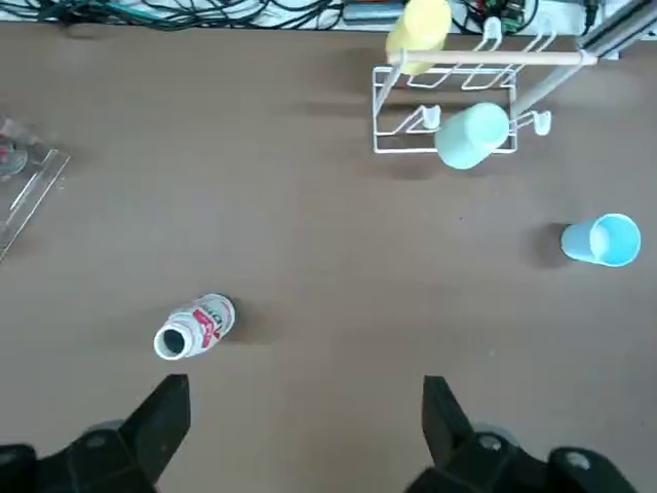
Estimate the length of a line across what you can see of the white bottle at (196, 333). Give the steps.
Physical size ≈ 5.9 cm
Edges: (183, 307), (206, 351)
Apparent size = sqrt((206 - 183)^2 + (351 - 307)^2) = 50 px
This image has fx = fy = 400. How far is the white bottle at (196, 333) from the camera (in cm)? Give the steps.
Depth = focal length * physical size / apparent size = 400 * 5.9 / 50 = 47.2 cm
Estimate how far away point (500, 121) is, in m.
0.476
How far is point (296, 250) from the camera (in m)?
0.621
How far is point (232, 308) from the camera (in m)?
0.599
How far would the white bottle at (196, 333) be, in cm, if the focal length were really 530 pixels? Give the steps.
Depth = focal length * physical size / apparent size = 530 * 5.9 / 50 = 62.5 cm
